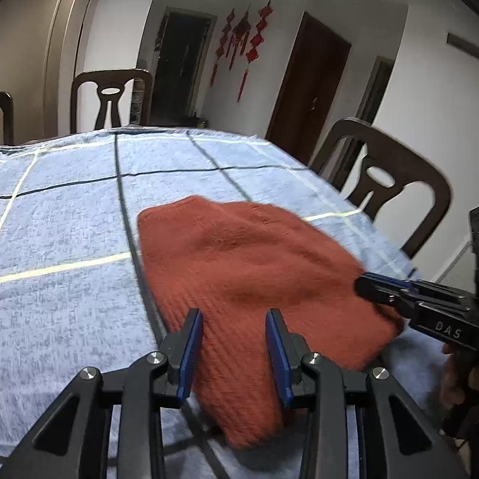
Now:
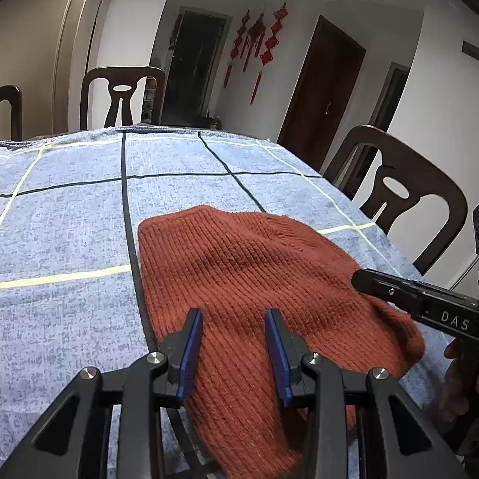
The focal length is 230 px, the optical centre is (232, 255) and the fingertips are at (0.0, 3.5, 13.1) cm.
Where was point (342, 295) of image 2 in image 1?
[325, 272]
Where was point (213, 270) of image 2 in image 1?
[207, 250]
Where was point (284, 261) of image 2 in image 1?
[270, 243]
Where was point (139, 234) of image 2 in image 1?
[138, 223]
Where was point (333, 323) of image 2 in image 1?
[318, 296]
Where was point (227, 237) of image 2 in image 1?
[217, 222]
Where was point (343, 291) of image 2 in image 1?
[327, 269]
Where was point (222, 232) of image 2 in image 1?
[212, 218]
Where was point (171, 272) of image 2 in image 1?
[169, 255]
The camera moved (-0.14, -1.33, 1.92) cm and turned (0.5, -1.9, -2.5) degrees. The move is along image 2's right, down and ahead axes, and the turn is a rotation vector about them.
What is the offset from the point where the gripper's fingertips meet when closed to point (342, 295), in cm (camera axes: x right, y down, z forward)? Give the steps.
Same point in image 1: (325, 272)
Lens distortion: too large to triangulate
Depth ≈ 15.7 cm
Right of the camera ≈ 8.3 cm
Down from the camera ≈ 3.0 cm
From the fingertips = (right, down, depth) - fingertips = (8.3, 3.0, 15.7) - (0.0, 3.5, 13.1) = (8.3, -0.5, 2.6) cm
Would the fingertips close on that exact spot? no
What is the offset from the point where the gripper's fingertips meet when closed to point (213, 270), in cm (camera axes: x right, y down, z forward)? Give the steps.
Same point in image 1: (207, 250)
Lens distortion: small
Without the rotation = (207, 250) rotated by (-0.5, 1.9, 2.5) degrees = (215, 251)
Disparity in y = 251 - 270 = -19 px
Pixels from centre = 251 - 255 = -4 px
Depth = (focal length * move down - pixels from centre * move ahead) / disparity = (230 * (-1.33) - (-4) * 1.92) / (-19) = (-305.9 - (-7.68)) / (-19) = -298.22 / (-19) = 15.7 cm
Right of the camera = (x - centre x) * depth / focal length = (213 - 232) * 15.7 / 230 = -1.3 cm
Down from the camera = (y - centre y) * depth / focal length = (270 - 255) * 15.7 / 230 = 1.0 cm
From the fingertips = (right, down, depth) - fingertips = (-1.3, 1.0, 15.7) - (0.0, 3.5, 13.1) = (-1.3, -2.5, 2.6) cm
Would the fingertips close on that exact spot? no
